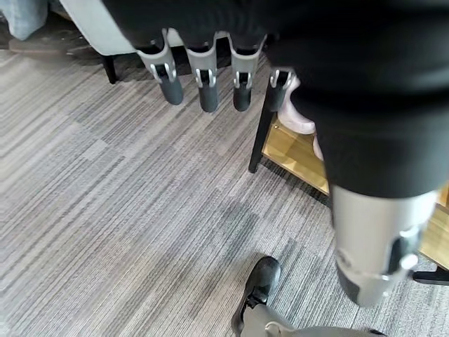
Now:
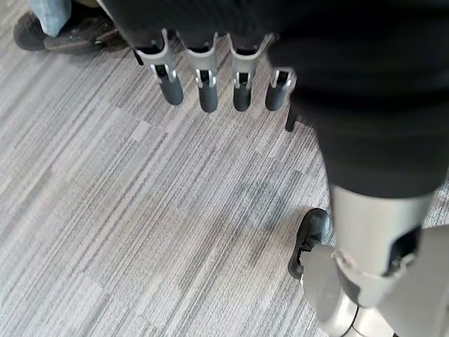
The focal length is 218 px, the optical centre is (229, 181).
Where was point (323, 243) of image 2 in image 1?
[270, 296]
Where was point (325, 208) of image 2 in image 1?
[278, 257]
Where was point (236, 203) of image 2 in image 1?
[186, 242]
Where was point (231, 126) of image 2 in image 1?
[195, 158]
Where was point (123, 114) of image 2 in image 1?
[80, 130]
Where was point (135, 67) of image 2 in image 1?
[105, 85]
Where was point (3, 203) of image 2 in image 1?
out of view
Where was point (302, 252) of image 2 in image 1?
[247, 307]
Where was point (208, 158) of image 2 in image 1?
[165, 189]
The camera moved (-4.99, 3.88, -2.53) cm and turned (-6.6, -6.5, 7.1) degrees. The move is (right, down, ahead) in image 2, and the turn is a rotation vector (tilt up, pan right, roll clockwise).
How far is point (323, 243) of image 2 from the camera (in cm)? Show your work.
In image 1: (270, 296)
Lens distortion: small
With the camera's turn undone = (270, 296) rotated by (6.6, 6.5, -7.1) degrees = (306, 261)
Disparity in y = 261 - 243 = 18 px
Pixels from centre = 261 - 181 = 80 px
Depth = (focal length * move down - pixels from centre * move ahead) / disparity = (218 * 3.88 - 80 * (-2.53)) / 18 = (845.84 - (-202.4)) / 18 = 1048.24 / 18 = 58.2 cm
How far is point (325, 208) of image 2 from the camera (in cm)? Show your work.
In image 1: (278, 257)
Lens distortion: small
With the camera's turn undone = (278, 257) rotated by (6.6, 6.5, -7.1) degrees = (310, 224)
Disparity in y = 224 - 208 = 16 px
Pixels from centre = 224 - 181 = 43 px
Depth = (focal length * move down - pixels from centre * move ahead) / disparity = (218 * 3.88 - 43 * (-2.53)) / 16 = (845.84 - (-108.79)) / 16 = 954.63 / 16 = 59.7 cm
